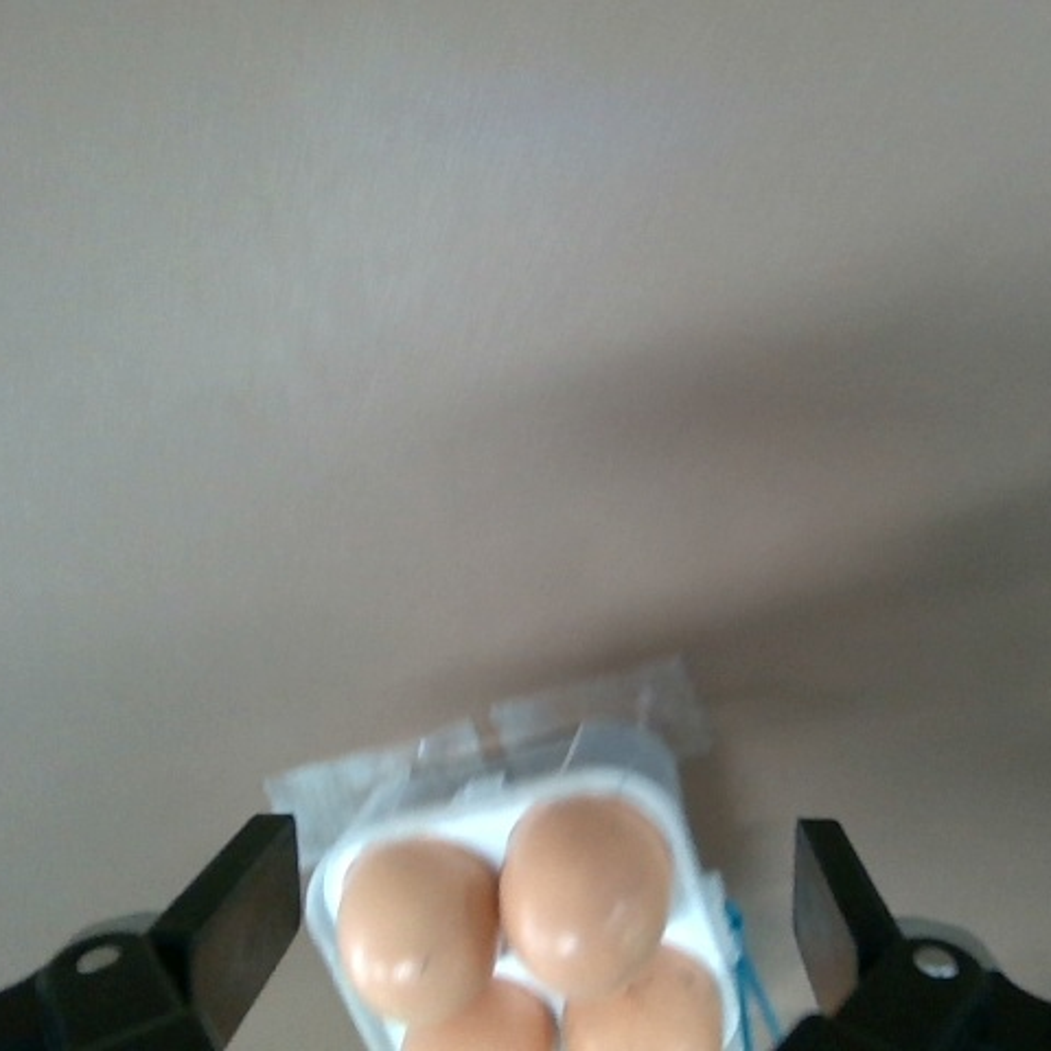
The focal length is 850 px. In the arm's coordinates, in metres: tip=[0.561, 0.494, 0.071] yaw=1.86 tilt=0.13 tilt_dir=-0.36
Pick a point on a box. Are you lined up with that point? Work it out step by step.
Box: at (478, 813)
Going straight down, the gripper lands at: (588, 687)
Offset right in the image: about -0.026 m
Offset up in the image: about -0.023 m
Image right, in the arm's axes = (cos(yaw), sin(yaw)) = (cos(1.86), sin(1.86)) = (-0.285, 0.958)
Image up, in the arm's axes = (-sin(yaw), cos(yaw)) = (-0.958, -0.285)
Move = offset right * image right + offset up * image up = -0.026 * (-0.285, 0.958) + (-0.023) * (-0.958, -0.285) = (0.029, -0.018) m
New position = tip + move = (0.561, 0.494) + (0.029, -0.018) = (0.590, 0.476) m
Length of the move = sqrt(0.029^2 + (-0.018)^2) = 0.034 m
Lined up (within 0.02 m)? 0.034 >= 0.02, so no
